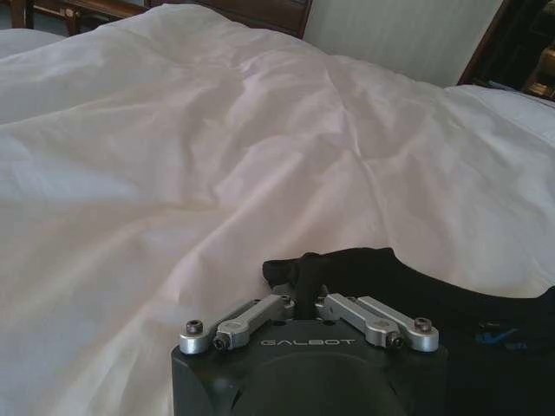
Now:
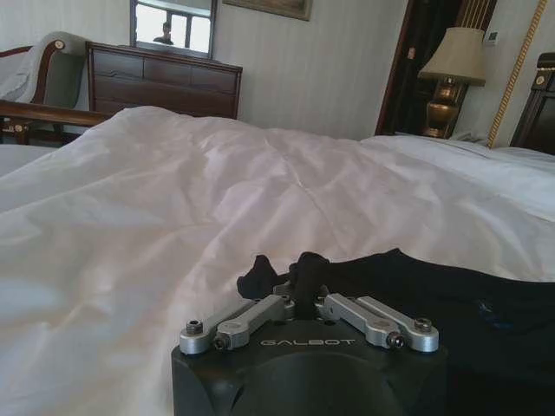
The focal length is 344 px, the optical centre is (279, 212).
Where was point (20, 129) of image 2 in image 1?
[71, 14]
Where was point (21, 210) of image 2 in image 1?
out of view
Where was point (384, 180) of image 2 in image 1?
[475, 160]
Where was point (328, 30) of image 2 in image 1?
out of view
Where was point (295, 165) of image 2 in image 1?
[357, 117]
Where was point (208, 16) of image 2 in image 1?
out of view
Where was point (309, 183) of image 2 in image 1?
[370, 151]
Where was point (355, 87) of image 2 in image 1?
[453, 14]
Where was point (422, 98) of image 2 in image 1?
[536, 40]
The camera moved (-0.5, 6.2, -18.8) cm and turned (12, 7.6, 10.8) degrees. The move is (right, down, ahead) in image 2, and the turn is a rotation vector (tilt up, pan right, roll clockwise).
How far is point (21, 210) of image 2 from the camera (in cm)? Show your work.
Same point in image 1: out of view, so can't triangulate
Depth by eye ≈ 36.1 cm
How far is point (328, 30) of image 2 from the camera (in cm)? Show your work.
Same point in image 1: out of view, so can't triangulate
Depth by eye ≈ 328.5 cm
